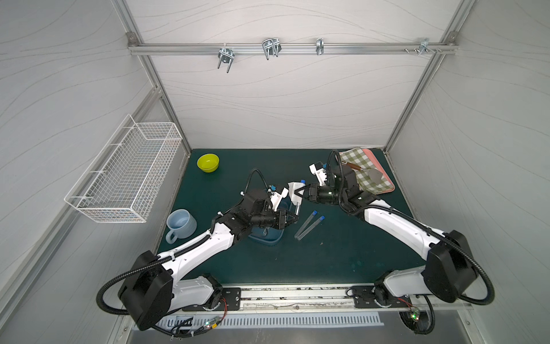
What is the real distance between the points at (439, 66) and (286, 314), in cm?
114.2
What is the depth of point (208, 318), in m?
0.72
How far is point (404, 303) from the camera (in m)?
0.74
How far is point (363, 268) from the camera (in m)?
0.82
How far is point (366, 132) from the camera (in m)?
1.18
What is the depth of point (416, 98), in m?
0.99
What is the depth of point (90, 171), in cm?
62.0
